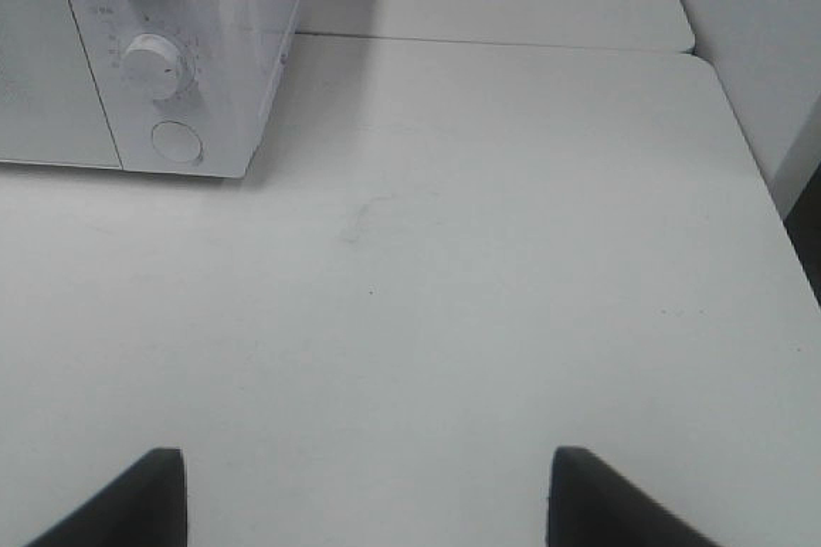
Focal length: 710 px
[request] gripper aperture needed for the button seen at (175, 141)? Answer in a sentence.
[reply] The real width of the button seen at (175, 141) is roughly 35 mm.
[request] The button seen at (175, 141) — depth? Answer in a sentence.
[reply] The photo places the button seen at (175, 141) at a depth of 502 mm.
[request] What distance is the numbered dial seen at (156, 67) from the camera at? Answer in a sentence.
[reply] Looking through the camera, the numbered dial seen at (156, 67) is about 441 mm away.
